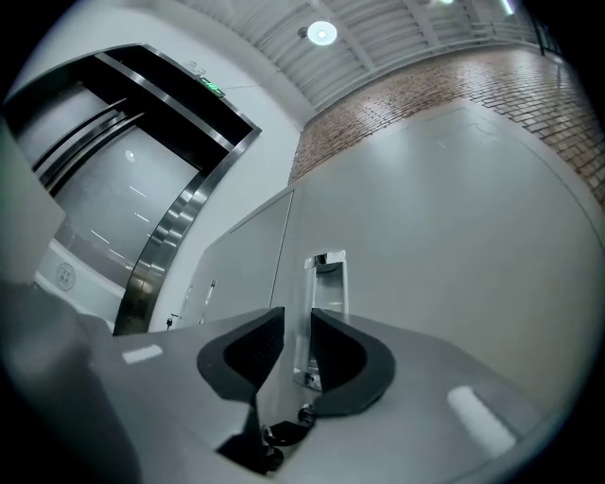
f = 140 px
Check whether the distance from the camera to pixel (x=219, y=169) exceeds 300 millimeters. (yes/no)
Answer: yes
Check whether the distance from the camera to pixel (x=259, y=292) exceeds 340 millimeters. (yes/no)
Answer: no
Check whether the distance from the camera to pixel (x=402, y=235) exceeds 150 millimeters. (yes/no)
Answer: no
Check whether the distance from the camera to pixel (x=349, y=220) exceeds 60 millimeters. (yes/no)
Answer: yes
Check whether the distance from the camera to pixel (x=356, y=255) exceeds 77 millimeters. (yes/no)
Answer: yes
